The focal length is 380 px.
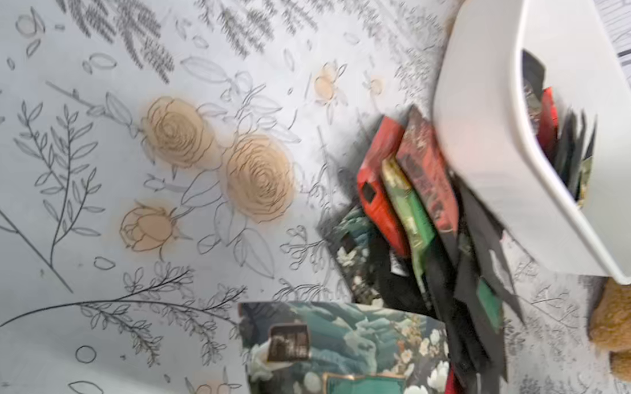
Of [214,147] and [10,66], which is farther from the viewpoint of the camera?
[214,147]

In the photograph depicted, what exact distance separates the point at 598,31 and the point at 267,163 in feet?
1.004

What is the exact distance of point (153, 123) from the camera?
0.162m

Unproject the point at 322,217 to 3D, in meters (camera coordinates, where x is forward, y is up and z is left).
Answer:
(0.208, -0.011, -0.003)

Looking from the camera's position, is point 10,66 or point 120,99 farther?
point 120,99

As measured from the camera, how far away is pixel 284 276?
0.188 meters

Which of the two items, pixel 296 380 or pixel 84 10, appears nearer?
pixel 296 380

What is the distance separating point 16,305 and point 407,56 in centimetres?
25.4

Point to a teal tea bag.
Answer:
(348, 381)

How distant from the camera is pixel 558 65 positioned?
35.8 centimetres

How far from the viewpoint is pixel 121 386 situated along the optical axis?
13.6 centimetres

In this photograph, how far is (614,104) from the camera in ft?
1.214

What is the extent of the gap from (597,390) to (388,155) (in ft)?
1.343

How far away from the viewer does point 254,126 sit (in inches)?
7.53

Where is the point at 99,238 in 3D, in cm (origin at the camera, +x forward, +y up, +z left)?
(14.2, -1.5, 8.1)

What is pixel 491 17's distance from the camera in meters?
0.253

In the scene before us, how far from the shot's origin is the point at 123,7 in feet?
0.533

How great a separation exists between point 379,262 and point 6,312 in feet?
0.526
